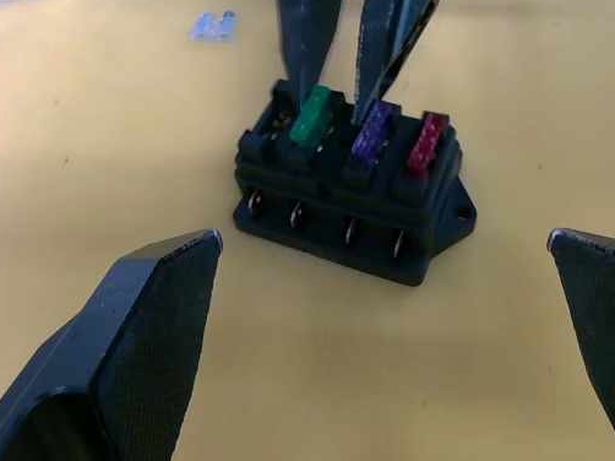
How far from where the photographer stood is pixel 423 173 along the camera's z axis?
0.426 feet

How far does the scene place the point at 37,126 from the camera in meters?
0.189

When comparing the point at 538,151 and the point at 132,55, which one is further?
the point at 132,55

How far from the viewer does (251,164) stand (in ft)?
0.477

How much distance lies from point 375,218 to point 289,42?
5.5cm

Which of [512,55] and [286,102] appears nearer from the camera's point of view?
[286,102]

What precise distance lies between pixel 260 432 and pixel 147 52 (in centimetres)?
15.7

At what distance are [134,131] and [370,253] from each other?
10.3cm

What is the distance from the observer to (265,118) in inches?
5.89

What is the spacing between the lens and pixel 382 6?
4.59 inches

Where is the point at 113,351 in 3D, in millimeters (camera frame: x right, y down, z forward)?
(-24, 15, 62)

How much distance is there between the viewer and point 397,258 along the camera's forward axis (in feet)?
0.468

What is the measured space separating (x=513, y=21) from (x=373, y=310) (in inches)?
5.56

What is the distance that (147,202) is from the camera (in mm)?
170

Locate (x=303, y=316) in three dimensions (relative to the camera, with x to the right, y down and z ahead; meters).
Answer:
(-0.001, 0.026, 0.147)

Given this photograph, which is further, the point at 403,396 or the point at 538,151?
the point at 538,151

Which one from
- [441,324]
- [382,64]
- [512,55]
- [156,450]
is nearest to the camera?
[156,450]

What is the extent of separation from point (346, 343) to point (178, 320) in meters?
0.071

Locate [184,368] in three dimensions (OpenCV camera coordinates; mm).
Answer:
(-21, 24, 85)

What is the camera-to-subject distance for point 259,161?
0.473 ft

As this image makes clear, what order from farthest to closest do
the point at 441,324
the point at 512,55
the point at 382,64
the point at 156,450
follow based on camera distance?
the point at 512,55 > the point at 441,324 > the point at 382,64 > the point at 156,450

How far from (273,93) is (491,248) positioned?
3.35 inches

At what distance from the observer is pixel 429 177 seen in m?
0.132
